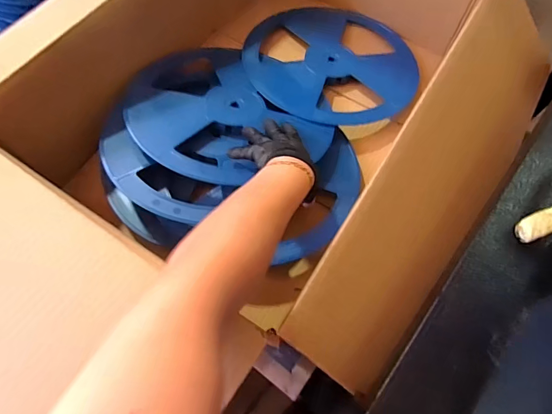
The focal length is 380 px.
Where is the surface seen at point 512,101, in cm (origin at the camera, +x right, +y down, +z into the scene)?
(36.5, -16.3, 55.6)

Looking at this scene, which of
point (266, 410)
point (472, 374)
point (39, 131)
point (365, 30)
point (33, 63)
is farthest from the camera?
point (266, 410)

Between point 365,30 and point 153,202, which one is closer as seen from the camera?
point 153,202

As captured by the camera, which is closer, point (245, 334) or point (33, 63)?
point (245, 334)

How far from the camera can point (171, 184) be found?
56.0 centimetres

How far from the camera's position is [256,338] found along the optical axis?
1.148 feet

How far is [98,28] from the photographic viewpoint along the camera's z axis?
0.529 metres

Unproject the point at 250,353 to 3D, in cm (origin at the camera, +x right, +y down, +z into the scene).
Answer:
(-2.2, 12.8, 34.5)

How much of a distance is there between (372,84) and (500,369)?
19.72 inches

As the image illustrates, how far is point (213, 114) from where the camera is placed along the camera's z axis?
1.930ft

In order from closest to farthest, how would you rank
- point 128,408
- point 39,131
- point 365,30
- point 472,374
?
1. point 128,408
2. point 472,374
3. point 39,131
4. point 365,30

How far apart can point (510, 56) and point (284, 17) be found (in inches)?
16.60

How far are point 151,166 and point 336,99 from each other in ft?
1.134

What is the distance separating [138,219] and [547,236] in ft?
1.705

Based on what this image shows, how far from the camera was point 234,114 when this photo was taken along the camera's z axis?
592 mm

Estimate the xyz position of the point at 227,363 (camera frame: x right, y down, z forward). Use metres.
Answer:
(-0.041, 0.133, 0.336)

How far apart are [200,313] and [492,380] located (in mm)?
248

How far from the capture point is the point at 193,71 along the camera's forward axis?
0.645m

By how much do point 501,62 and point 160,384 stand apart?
0.630 meters

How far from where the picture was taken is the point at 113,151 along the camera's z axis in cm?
53.8

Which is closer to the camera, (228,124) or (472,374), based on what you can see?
(472,374)

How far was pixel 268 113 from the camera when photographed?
59.8 centimetres

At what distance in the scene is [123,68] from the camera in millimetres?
607
